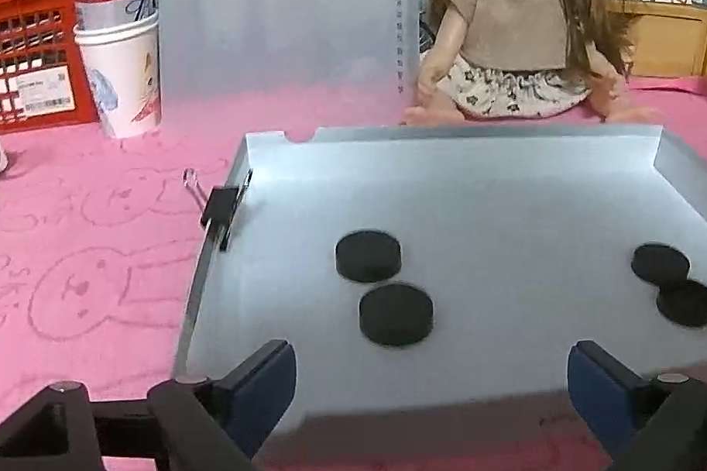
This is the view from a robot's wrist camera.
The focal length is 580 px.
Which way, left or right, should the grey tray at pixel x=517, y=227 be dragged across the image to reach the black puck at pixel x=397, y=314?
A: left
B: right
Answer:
A
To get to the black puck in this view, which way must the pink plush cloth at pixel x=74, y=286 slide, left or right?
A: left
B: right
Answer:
B
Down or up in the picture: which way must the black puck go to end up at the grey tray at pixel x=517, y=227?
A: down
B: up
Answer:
B
